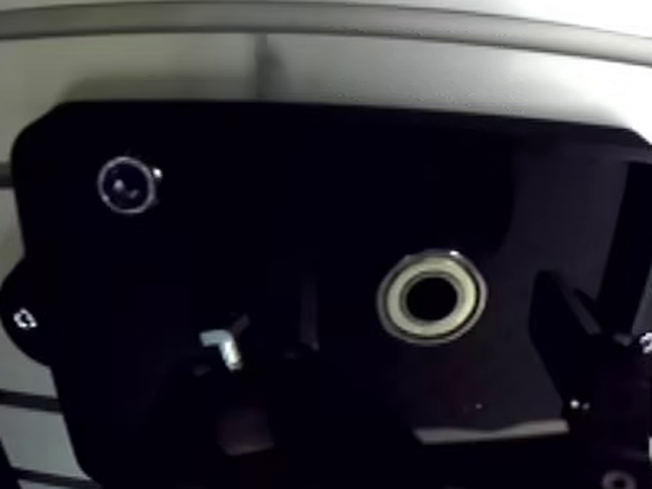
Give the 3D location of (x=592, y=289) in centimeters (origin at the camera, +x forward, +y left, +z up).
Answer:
(19.2, -8.8, -1.5)

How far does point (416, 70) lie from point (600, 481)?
4.93 inches

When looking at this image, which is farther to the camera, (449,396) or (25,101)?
(449,396)

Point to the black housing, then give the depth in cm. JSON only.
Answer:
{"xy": [286, 198], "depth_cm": 17.9}

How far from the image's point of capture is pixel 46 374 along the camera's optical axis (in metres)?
0.225

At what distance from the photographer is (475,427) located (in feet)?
0.708

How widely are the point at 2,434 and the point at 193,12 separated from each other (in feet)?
0.655

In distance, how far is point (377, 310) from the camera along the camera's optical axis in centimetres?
19.6

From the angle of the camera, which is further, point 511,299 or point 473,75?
point 511,299

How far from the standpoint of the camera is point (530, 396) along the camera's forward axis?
210 millimetres

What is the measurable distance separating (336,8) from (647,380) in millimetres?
127

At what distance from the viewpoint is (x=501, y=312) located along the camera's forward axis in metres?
0.196

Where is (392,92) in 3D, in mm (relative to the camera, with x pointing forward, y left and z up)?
(176, -19, 44)

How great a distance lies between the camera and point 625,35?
171 mm

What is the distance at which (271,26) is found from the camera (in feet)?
0.561

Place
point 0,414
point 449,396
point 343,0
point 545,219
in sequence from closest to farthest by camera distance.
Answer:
1. point 343,0
2. point 545,219
3. point 449,396
4. point 0,414

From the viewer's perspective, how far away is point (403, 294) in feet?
0.627

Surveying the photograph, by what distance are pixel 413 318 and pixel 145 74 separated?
11.0cm
